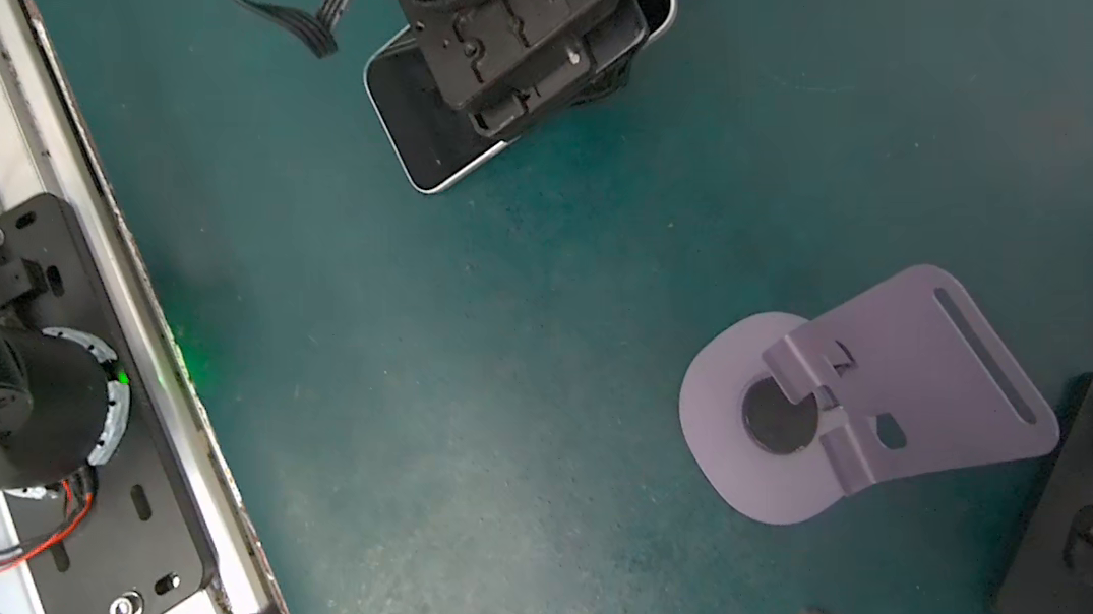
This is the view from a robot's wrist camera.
(1) To pick up the lilac phone stand at [888, 389], how wide is it across?
A. 6.4 cm
B. 10.4 cm
Solution: A. 6.4 cm
